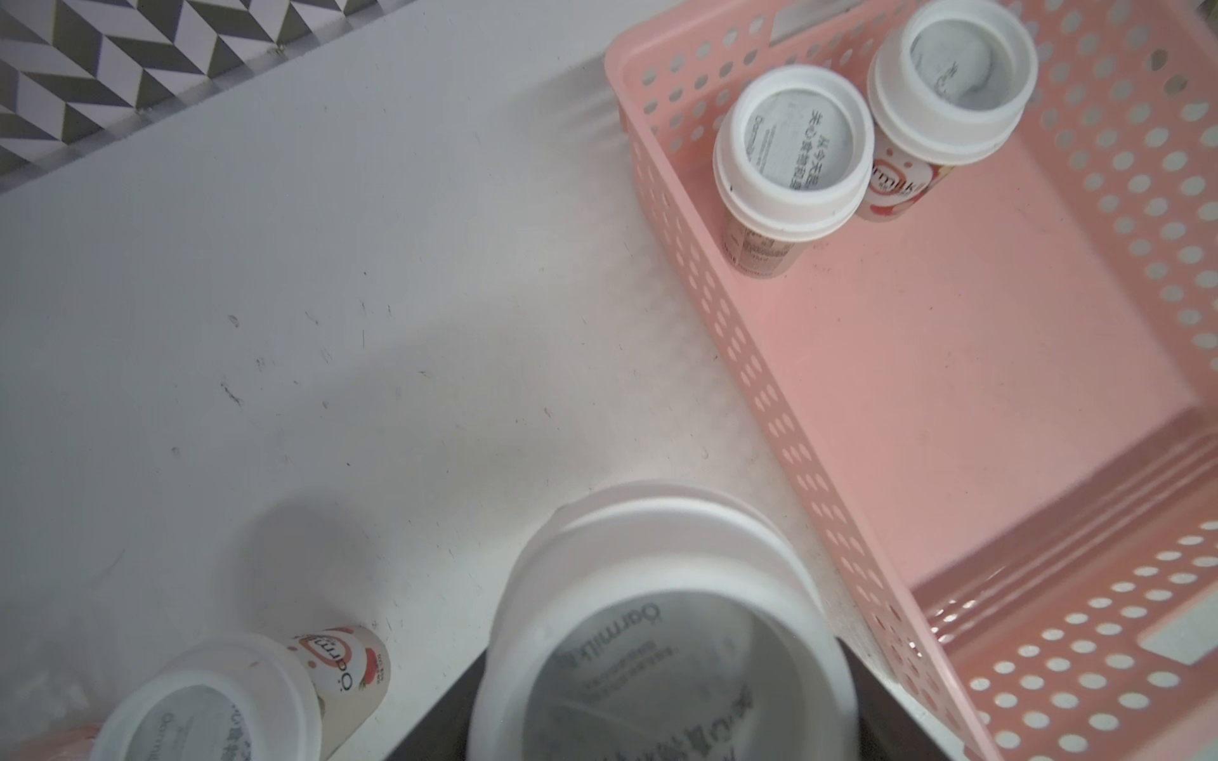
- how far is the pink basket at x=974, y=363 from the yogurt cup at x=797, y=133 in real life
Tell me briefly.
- That's roughly 16.7 cm.
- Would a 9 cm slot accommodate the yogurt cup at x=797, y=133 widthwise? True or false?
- True.
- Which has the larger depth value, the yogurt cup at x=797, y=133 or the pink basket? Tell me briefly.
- I think the pink basket.
